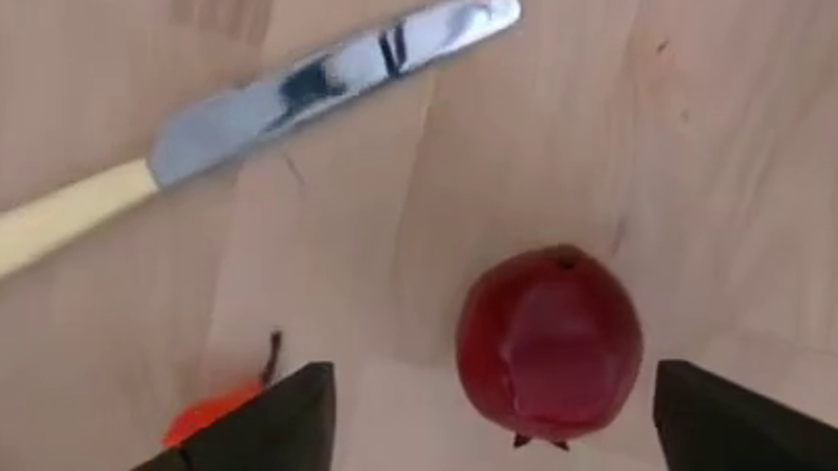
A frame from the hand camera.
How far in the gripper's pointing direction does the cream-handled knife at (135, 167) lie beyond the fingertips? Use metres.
0.085 metres
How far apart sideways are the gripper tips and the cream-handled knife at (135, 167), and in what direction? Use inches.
left: 3.6 inches
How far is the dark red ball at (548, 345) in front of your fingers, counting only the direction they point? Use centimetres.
4.3 centimetres
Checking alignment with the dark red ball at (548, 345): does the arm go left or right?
right
